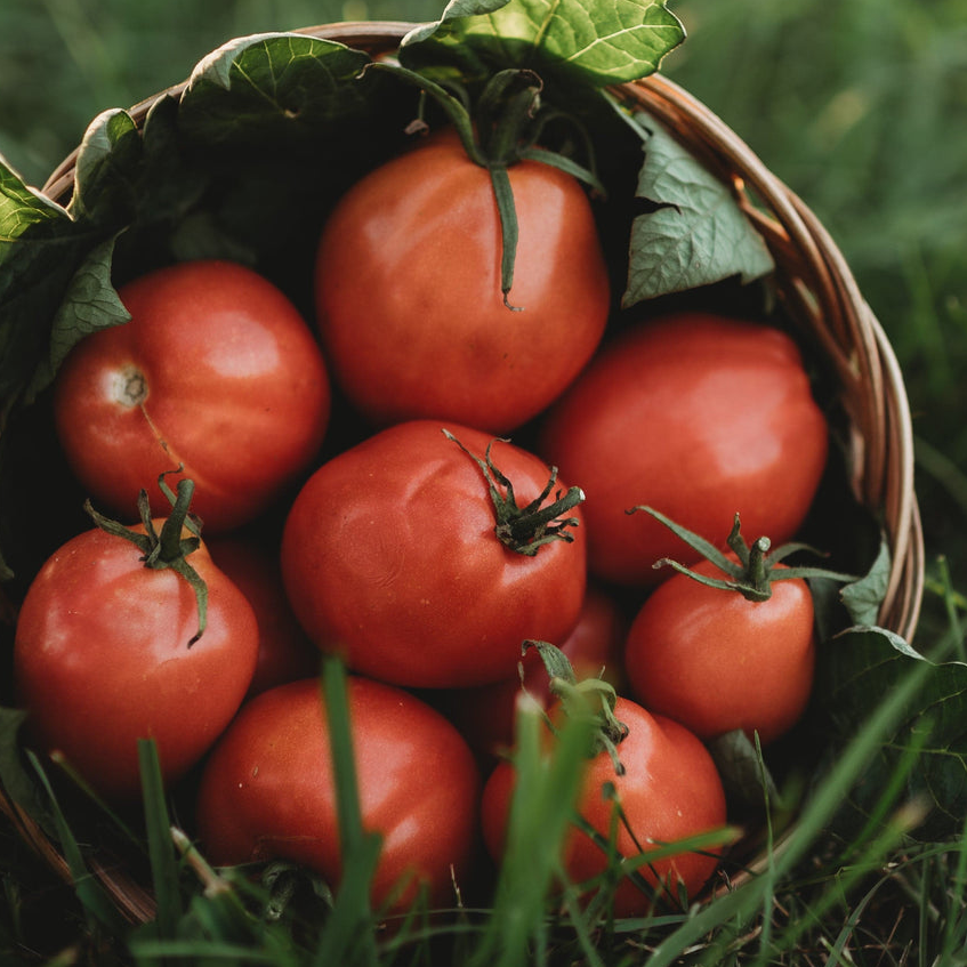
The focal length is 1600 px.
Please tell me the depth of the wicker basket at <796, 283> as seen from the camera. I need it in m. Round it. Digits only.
0.44
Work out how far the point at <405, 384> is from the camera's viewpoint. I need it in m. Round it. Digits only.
0.41
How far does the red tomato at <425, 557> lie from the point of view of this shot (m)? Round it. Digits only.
0.38
